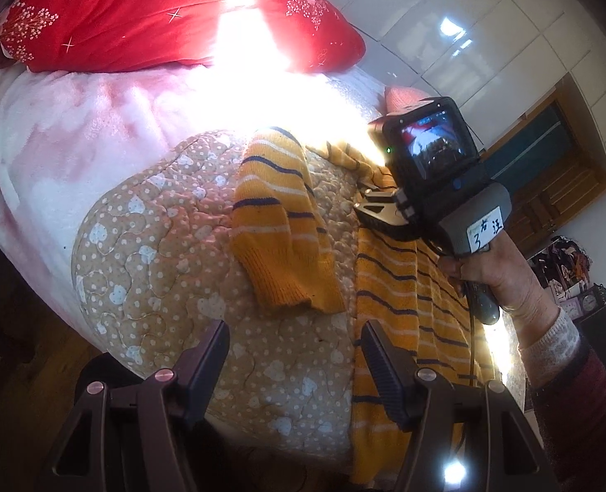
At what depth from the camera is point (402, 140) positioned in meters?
0.166

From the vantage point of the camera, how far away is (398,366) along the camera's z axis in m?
0.080

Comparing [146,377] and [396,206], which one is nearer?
[146,377]

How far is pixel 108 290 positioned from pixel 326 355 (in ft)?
0.509

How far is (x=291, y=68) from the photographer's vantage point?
1.386 ft

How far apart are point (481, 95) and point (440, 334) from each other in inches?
92.52

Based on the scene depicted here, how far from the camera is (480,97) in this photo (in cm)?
152.6

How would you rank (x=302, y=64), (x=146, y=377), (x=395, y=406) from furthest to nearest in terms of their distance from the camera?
(x=302, y=64), (x=146, y=377), (x=395, y=406)

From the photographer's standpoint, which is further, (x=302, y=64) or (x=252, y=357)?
(x=302, y=64)

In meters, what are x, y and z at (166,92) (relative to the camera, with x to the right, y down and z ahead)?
(-0.168, -0.196, 0.243)

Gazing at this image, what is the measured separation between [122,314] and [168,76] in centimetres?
32.1

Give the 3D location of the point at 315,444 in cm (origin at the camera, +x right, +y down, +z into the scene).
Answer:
(1.1, 15.3, 15.3)

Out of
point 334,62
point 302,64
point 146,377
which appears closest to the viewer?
point 146,377

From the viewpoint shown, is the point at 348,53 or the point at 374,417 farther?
the point at 348,53

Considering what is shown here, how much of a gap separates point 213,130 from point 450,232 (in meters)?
0.238

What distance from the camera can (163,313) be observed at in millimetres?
133

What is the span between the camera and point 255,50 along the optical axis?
0.314 m

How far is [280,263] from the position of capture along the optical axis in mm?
164

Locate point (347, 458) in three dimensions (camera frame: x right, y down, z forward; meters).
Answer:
(0.039, 0.177, 0.156)

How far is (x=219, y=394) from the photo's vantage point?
14.0cm

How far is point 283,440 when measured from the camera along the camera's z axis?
149mm

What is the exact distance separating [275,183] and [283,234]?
48 millimetres

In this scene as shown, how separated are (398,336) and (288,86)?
17.38 inches
